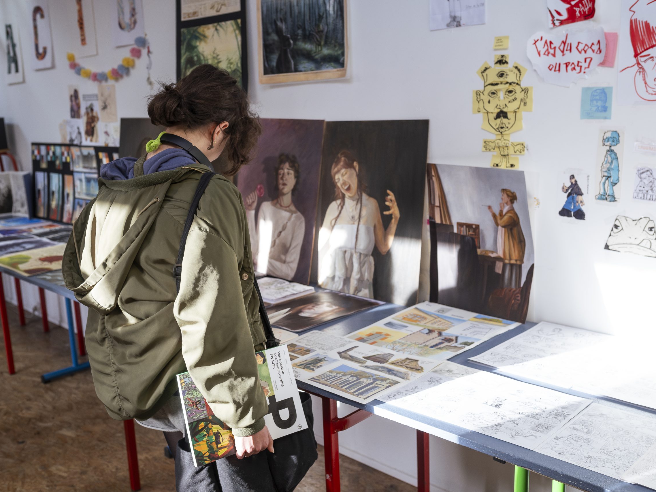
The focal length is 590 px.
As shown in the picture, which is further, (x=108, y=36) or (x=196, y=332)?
(x=108, y=36)

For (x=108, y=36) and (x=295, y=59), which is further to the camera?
(x=108, y=36)

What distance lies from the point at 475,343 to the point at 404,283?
451mm

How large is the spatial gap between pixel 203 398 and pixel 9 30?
409 centimetres

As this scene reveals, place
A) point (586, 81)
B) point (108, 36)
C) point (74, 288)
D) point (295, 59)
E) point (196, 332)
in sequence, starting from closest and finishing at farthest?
point (196, 332), point (74, 288), point (586, 81), point (295, 59), point (108, 36)

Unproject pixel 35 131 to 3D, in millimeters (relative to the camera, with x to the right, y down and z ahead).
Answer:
(-2120, -828, 4240)

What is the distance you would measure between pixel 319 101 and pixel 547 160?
983 mm

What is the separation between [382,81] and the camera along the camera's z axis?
217 cm

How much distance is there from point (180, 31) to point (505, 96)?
5.75ft

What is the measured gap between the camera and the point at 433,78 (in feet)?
6.62

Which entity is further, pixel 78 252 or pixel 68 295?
pixel 68 295

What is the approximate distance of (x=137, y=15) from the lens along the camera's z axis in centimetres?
313

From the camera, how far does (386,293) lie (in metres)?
2.22

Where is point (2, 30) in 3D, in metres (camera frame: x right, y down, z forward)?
(-2.41, -1.60, 4.33)

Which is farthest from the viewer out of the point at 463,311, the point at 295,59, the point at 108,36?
the point at 108,36

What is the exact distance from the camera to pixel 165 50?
9.92ft

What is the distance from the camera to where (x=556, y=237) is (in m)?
1.83

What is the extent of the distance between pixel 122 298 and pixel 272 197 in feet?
4.59

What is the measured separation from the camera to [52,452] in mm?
2701

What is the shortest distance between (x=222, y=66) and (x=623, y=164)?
71.3 inches

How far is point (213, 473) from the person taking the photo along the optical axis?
4.40 feet

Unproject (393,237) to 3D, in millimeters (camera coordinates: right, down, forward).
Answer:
(242, -30, 2185)

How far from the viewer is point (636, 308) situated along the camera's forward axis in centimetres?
172
